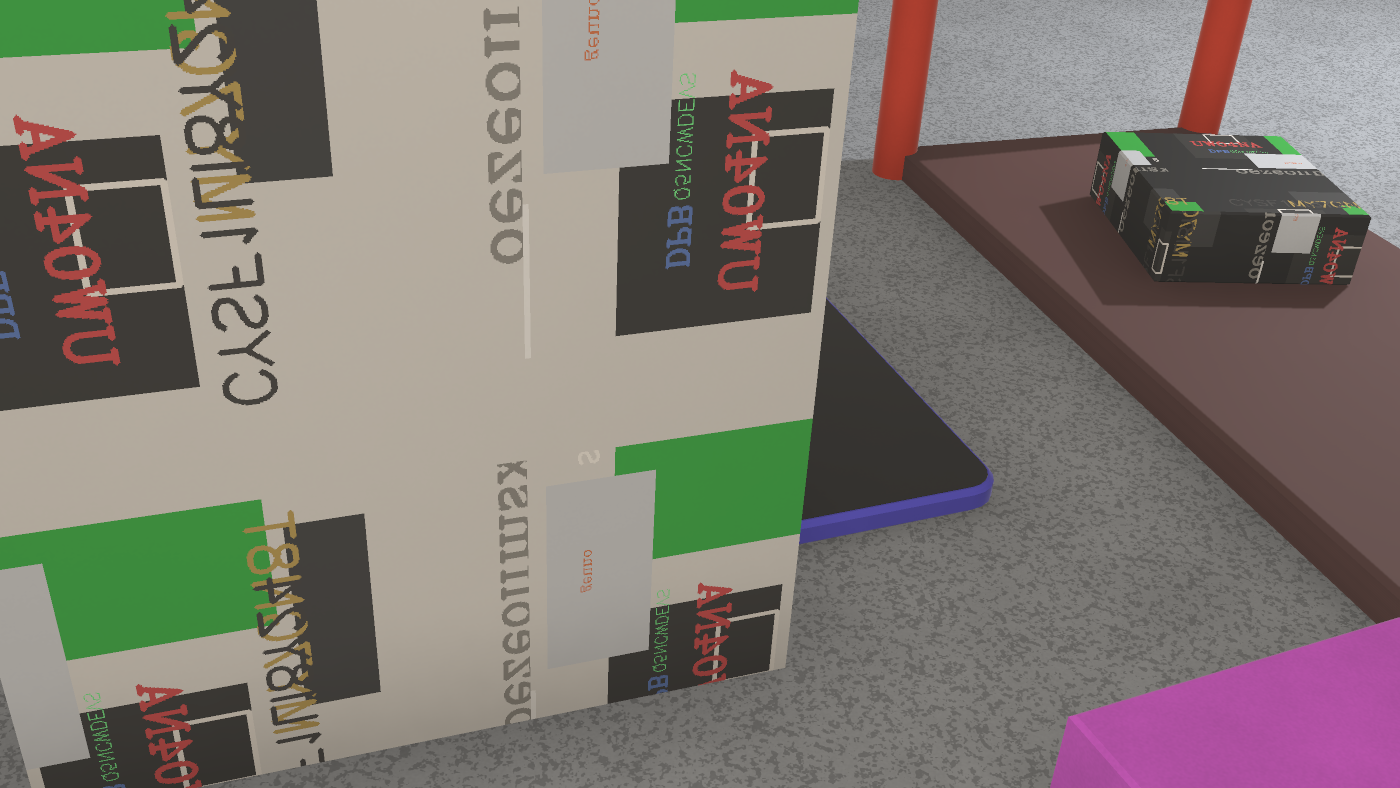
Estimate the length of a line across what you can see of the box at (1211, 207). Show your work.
True span: about 9.8 cm
Edges: (1098, 205), (1365, 212)
Span in the image = sqrt((1365 - 1098)^2 + (212 - 205)^2) = 267 px
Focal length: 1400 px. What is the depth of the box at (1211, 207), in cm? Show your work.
Distance = focal length * true span / span in the image = 1400 * 9.8 / 267 = 51.4 cm
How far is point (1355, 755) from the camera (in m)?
0.276
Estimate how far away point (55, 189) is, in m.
0.227
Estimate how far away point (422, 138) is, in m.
0.243
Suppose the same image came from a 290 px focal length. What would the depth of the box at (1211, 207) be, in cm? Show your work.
Distance = focal length * true span / span in the image = 290 * 9.8 / 267 = 10.6 cm
